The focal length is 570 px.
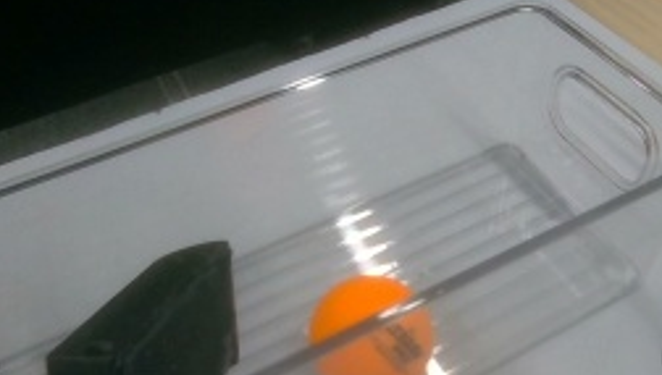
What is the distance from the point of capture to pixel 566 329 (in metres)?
0.20

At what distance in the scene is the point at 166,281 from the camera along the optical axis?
0.07 meters

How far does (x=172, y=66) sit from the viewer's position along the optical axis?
123.3 cm

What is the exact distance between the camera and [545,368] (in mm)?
194

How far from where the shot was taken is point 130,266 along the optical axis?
0.737 feet

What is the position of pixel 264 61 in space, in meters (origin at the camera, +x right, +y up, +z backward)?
(-0.153, 0.295, -1.407)

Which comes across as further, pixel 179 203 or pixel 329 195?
pixel 329 195

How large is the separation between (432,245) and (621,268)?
0.244 ft

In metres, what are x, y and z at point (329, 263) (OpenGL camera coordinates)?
(0.000, -0.032, -0.235)

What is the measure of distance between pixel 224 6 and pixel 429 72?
3.371ft

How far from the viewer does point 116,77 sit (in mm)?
1182

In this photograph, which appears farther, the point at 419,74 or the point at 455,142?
the point at 455,142

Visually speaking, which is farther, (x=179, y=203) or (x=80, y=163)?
(x=179, y=203)

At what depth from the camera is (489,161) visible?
0.865 feet

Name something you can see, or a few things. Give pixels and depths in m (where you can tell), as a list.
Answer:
- clear plastic tray [629, 116]
- orange ball [371, 339]: 0.137 m

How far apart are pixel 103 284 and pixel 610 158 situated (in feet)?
0.66

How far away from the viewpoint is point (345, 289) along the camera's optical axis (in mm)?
182

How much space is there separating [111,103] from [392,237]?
120.5 centimetres
